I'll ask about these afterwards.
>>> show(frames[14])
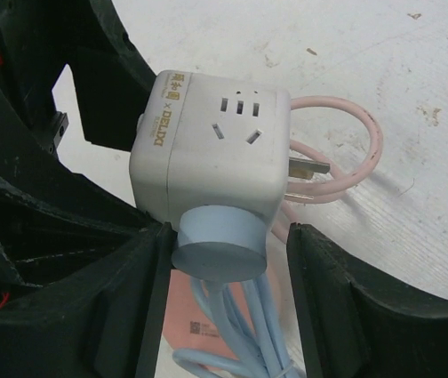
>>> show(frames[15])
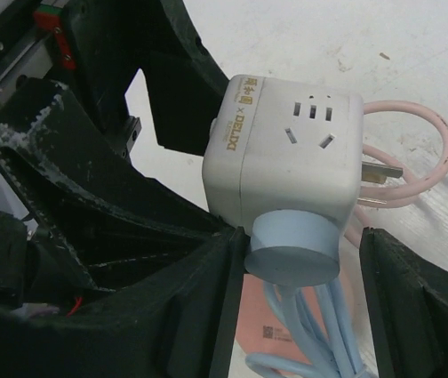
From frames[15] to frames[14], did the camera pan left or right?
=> right
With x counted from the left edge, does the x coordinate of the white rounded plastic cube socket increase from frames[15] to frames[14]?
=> no
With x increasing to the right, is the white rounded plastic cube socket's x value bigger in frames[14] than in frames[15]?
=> no
